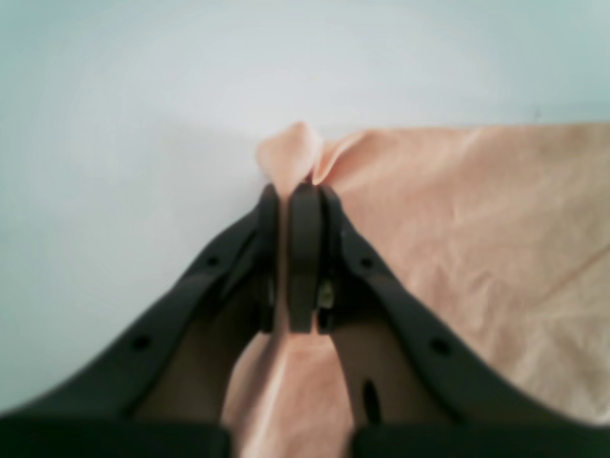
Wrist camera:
> How far does the camera sit from the spot at (481, 222) (cm)? Leave out the unit.
17.1
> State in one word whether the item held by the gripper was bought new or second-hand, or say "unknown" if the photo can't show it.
Unknown
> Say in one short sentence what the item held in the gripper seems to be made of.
It seems to be made of soft, thin fabric.
> How long would a straight line from pixel (546, 254) to the spot at (481, 222) be (cm)? Leave out the unit.
3.7
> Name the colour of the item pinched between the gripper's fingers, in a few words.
Light peach or salmon pink
